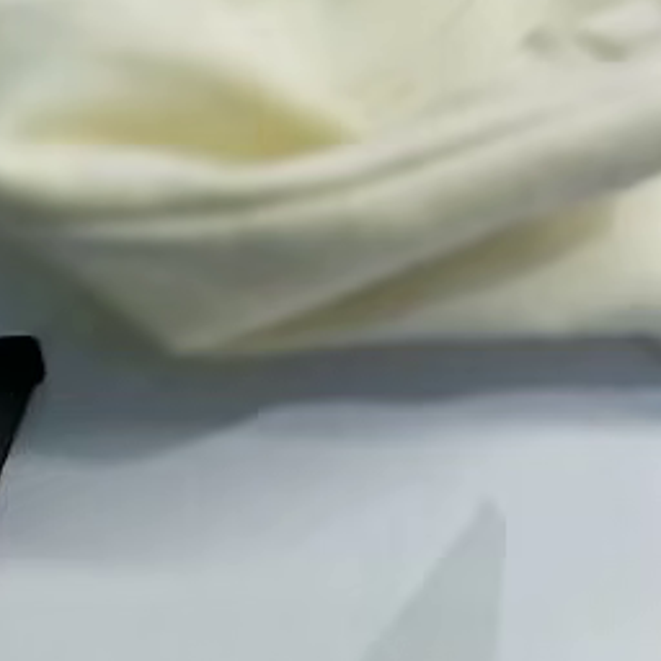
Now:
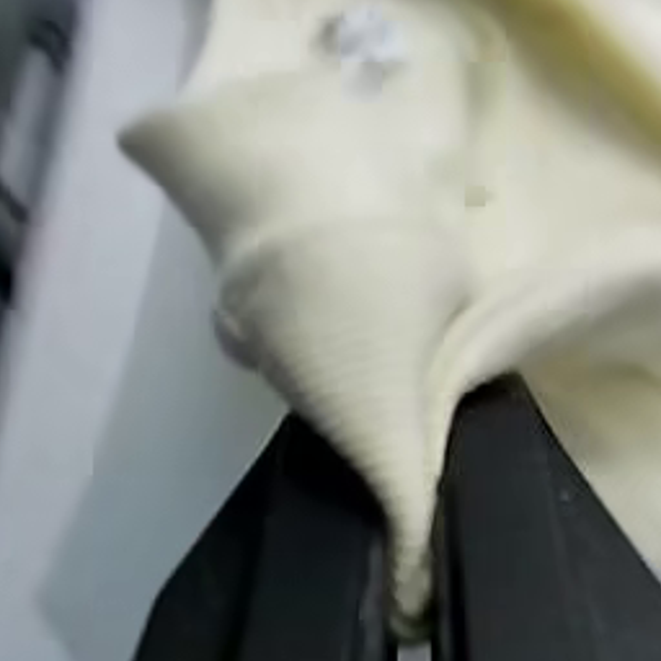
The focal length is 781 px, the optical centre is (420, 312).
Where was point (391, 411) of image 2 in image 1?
moved
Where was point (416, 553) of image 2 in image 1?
moved
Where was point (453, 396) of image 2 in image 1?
moved
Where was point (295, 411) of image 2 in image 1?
on the gripper
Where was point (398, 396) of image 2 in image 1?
moved
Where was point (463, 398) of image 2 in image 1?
moved
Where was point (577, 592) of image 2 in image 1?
on the gripper
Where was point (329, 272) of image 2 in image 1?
moved
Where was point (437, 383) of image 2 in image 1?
moved
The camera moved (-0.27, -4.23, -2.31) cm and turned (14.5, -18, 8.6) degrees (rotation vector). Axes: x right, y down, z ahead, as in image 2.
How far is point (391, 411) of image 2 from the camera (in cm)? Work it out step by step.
In image 1: it moved, so can't triangulate
Depth by eye: about 6.7 cm
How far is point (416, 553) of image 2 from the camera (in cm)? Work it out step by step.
In image 1: it moved, so can't triangulate
Depth by eye: about 6.5 cm
